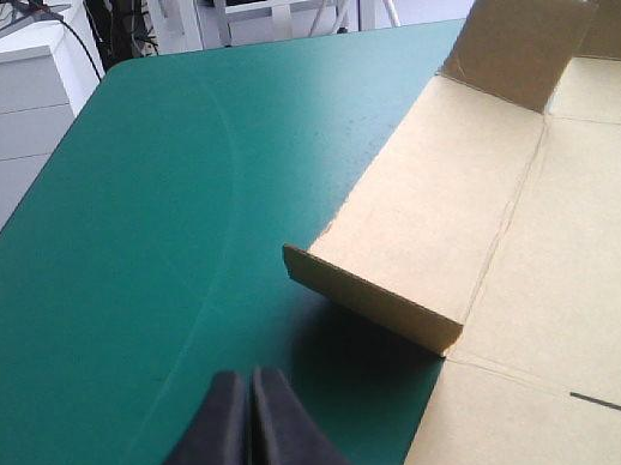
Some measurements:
(1) How far in front of the end effector tip, along its axis, is the raised lip near (372, 294)? Round it.
Solution: 7 inches or so.
(2) Is the raised lip near (372, 294) left or right of the gripper, and by how much? Round it.
Solution: 3 inches to the right, approximately.
